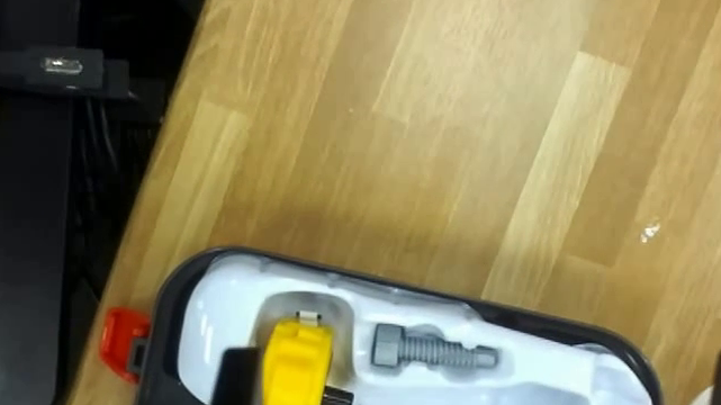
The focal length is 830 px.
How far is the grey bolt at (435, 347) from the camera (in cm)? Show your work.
Physical size ~ 5.2 cm
Endpoints: (371, 346), (493, 348)
Apparent size = sqrt((493 - 371)**2 + (348 - 346)**2) = 122 px
Distance from the camera = focal length * physical size / apparent size = 830 * 5.2 / 122 = 35.4 cm
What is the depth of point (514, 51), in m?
0.385
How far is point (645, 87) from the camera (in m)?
0.385
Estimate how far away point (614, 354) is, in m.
0.346
